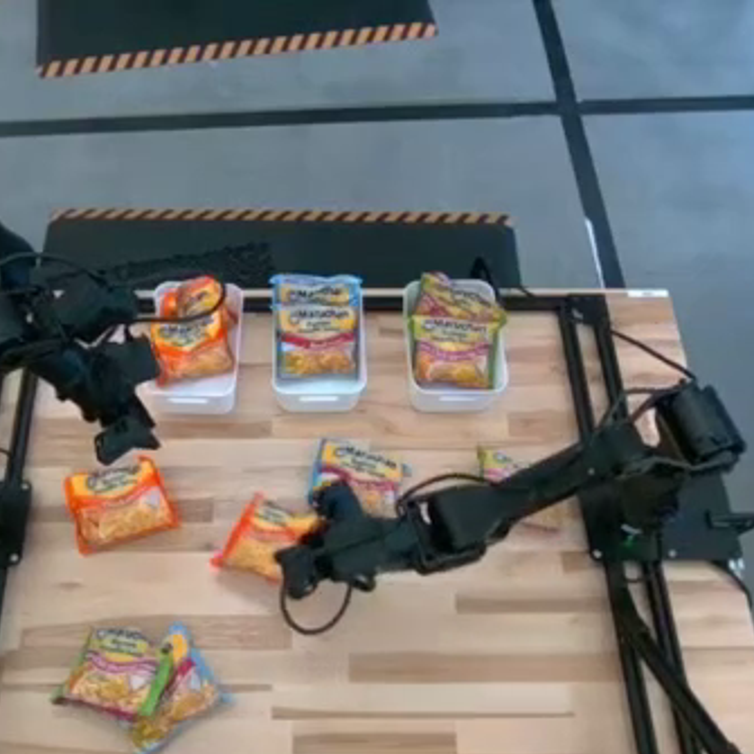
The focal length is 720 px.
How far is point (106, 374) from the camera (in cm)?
80.1
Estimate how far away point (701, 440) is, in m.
0.663
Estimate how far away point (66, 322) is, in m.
0.752
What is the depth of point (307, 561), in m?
0.787
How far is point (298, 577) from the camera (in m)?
0.776
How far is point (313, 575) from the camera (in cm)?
79.3
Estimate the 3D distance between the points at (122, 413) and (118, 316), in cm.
10.9
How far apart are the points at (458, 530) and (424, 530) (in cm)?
3.4
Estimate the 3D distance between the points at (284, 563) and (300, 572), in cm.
2.0
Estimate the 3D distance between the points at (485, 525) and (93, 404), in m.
0.449
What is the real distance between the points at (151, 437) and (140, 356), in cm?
11.4
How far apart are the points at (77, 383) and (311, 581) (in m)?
0.338
